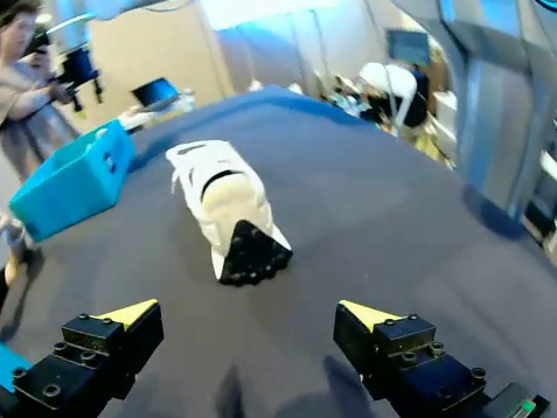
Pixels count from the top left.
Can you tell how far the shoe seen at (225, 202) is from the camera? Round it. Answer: around 22 centimeters
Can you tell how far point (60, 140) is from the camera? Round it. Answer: around 67 centimeters
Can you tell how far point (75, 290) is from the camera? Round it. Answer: around 28 centimeters
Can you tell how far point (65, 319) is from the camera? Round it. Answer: around 24 centimeters
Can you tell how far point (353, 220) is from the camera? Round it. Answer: around 33 centimeters
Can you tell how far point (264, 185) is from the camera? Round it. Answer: around 42 centimeters
